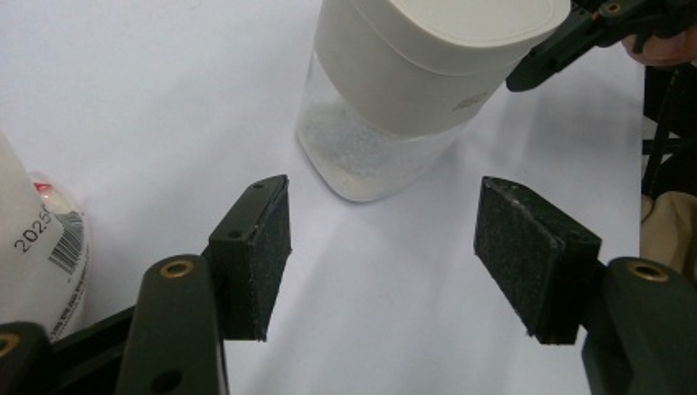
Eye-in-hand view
Camera distance of the point at (357, 234)?
around 7.7 inches
At what distance from the camera does the point at (46, 308) appear?
around 4.4 inches
what's the real distance the point at (500, 316) to the point at (270, 311)
around 6.2 inches
Distance between the point at (230, 101) and the point at (331, 241) please
around 4.1 inches
If you measured from the camera, how much farther would the point at (230, 101) be than the point at (270, 311)?
around 5.1 inches
How far is the point at (46, 308) from the point at (357, 234)?
around 5.2 inches
Camera-to-point at (500, 316) range?
around 7.7 inches
How far into the scene is the point at (459, 285), counting from the camera?
around 7.8 inches
